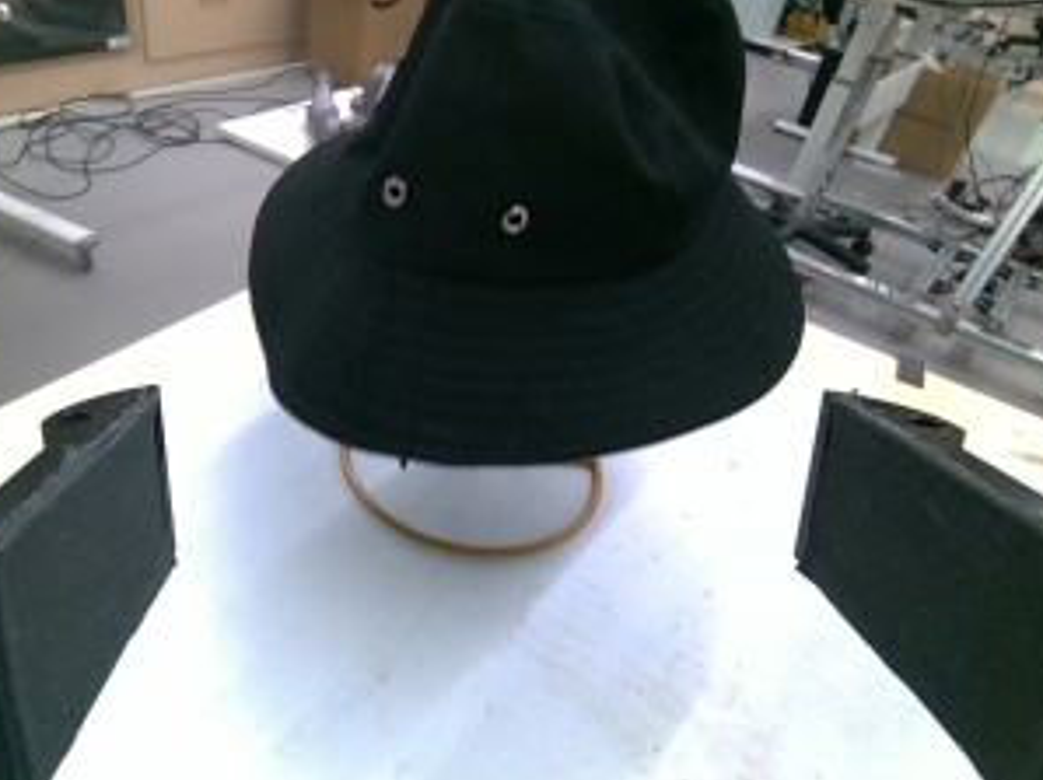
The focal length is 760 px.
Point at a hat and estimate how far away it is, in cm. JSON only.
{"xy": [526, 288], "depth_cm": 27.0}
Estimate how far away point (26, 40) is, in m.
2.329
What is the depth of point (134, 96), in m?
2.638
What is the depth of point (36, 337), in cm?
151.7
